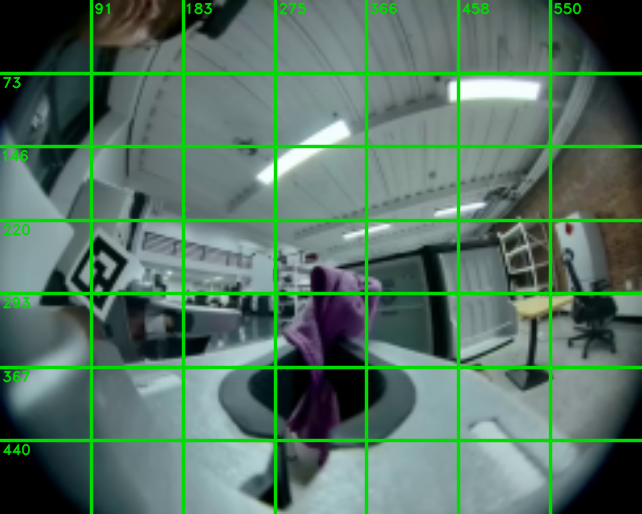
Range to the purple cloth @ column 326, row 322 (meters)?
0.088 meters
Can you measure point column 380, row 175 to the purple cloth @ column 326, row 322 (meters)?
2.649 meters
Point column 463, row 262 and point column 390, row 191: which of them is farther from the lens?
point column 390, row 191
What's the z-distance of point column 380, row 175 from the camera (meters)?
2.161 meters
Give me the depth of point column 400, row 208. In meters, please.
2.826 meters
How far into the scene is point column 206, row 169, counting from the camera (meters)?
1.652 meters
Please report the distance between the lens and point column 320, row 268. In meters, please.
0.096 meters
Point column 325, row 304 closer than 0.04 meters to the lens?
no
